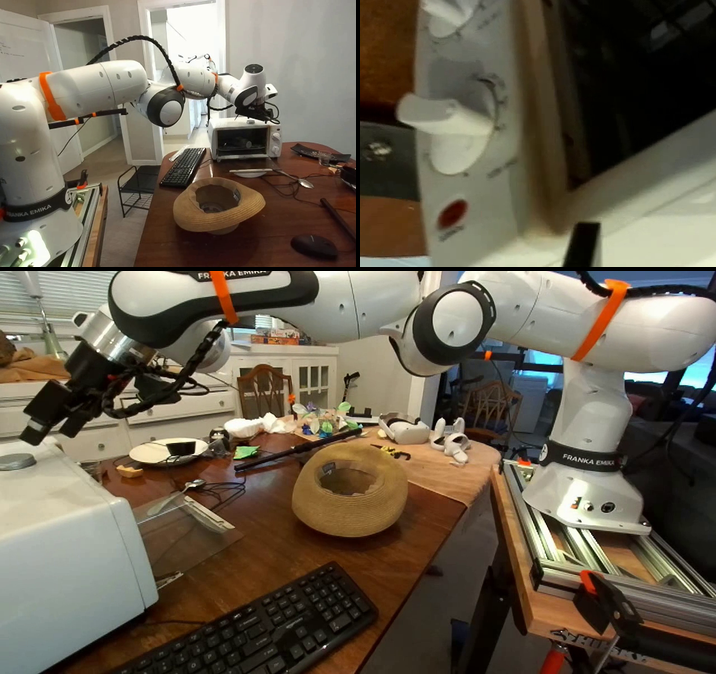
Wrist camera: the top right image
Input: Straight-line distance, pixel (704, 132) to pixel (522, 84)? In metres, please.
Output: 0.082m
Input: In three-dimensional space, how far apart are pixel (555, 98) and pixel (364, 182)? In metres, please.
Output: 0.299m
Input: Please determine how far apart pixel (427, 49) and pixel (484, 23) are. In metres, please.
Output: 0.036m
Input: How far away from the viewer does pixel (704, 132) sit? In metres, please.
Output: 0.157m
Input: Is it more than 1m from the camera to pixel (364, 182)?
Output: No
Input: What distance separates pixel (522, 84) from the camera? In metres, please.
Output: 0.217m
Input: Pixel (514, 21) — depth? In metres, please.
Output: 0.237m
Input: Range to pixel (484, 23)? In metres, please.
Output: 0.247m
